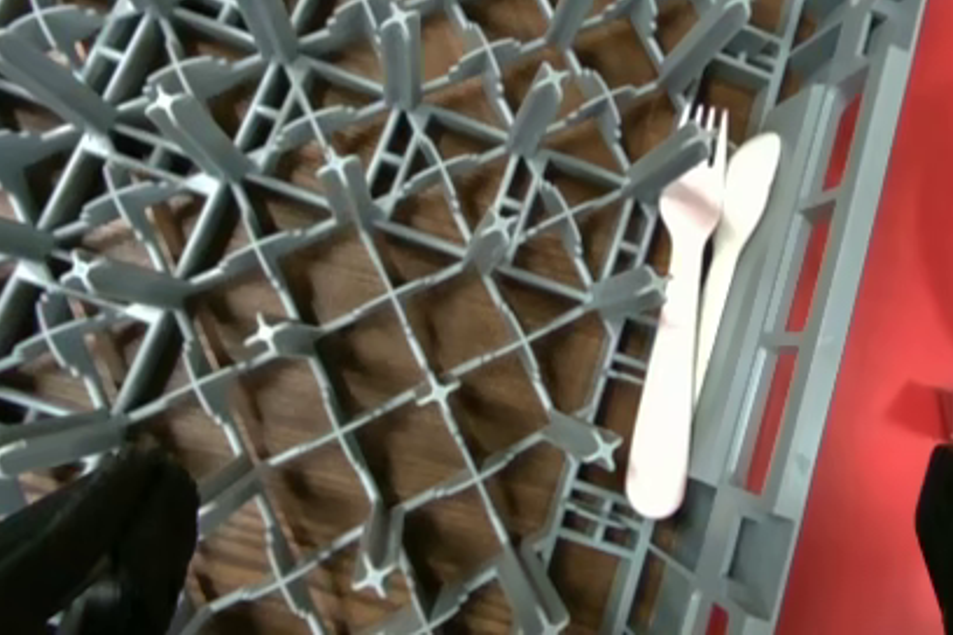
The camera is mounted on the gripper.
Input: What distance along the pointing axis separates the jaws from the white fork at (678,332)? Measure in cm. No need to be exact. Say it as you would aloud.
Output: seventeen centimetres
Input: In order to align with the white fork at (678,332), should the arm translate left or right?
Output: right
